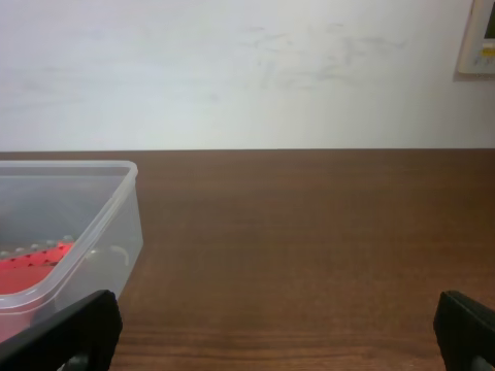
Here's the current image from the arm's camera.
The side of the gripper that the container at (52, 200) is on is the left.
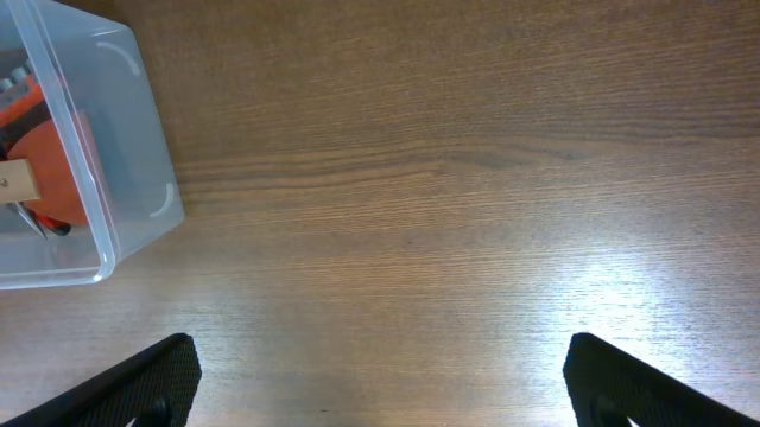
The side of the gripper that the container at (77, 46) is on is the left.
